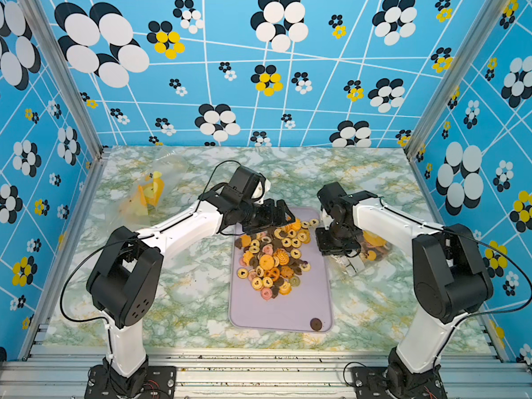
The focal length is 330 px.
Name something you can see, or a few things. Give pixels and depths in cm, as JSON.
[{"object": "far ziploc bag of cookies", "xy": [159, 188], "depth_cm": 102.6}, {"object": "stray brown cookie", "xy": [316, 324], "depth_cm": 83.2}, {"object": "lilac rectangular tray", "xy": [250, 310], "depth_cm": 85.4}]
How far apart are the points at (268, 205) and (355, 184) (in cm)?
47.7
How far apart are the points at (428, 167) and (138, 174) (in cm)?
103.3
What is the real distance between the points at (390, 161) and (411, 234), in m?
0.730
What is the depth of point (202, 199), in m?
0.660
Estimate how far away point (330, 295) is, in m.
0.873
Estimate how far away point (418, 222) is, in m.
0.565
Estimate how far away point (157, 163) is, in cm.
108.1
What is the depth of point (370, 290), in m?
0.895
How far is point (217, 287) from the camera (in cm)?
90.4
